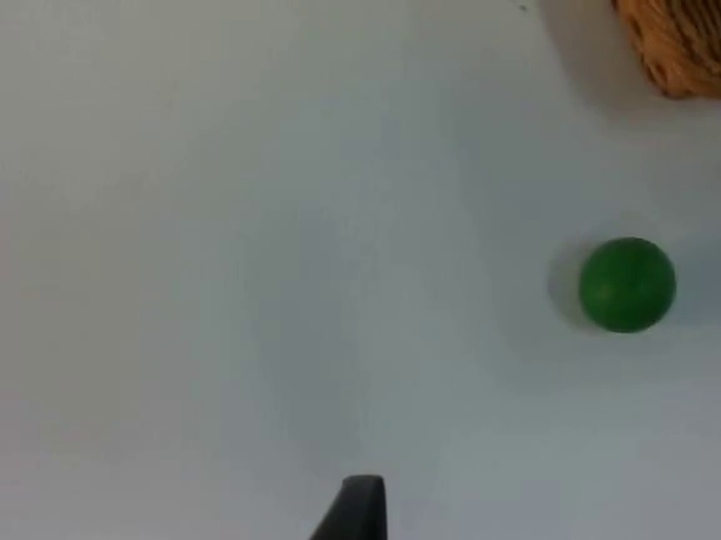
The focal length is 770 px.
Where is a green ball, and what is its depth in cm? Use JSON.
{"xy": [627, 284], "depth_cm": 34.6}
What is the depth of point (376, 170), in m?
0.380
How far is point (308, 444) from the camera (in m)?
0.349
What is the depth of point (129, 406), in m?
0.345
